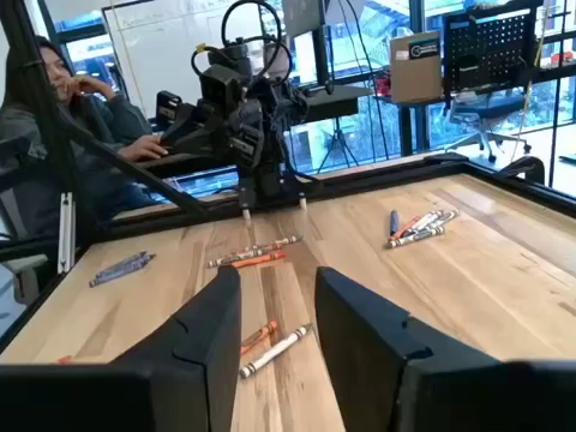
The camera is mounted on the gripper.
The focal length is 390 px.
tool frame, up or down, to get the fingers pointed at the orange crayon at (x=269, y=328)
down
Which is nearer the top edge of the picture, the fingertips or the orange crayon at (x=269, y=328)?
the fingertips
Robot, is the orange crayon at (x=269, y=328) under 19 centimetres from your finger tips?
no
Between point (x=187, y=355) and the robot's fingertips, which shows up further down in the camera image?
point (x=187, y=355)
